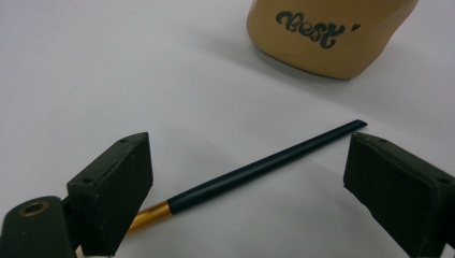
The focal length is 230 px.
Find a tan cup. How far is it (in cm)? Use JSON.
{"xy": [327, 36], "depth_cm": 11.4}
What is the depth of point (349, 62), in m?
0.124
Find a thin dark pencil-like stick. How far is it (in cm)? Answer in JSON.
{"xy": [217, 186], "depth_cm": 10.8}
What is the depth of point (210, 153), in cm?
11.9
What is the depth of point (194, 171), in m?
0.114
